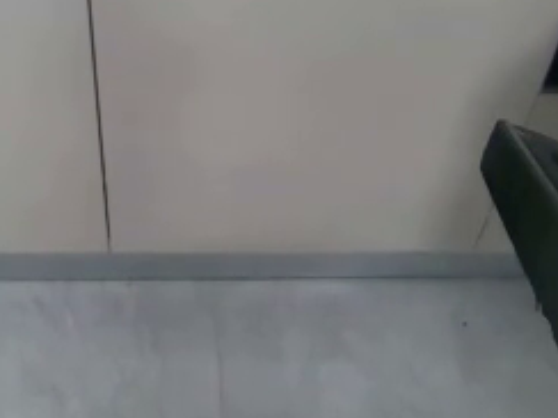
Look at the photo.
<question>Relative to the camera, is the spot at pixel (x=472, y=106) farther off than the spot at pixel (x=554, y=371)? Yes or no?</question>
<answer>no</answer>
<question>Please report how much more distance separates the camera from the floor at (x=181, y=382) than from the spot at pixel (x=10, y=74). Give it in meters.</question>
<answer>roughly 0.215 metres</answer>
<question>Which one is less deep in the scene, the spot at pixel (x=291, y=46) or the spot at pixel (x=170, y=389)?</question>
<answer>the spot at pixel (x=291, y=46)</answer>
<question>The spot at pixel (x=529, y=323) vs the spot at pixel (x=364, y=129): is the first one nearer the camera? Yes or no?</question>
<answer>no</answer>
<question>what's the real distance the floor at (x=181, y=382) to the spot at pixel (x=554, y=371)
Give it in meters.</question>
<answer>roughly 0.428 metres</answer>
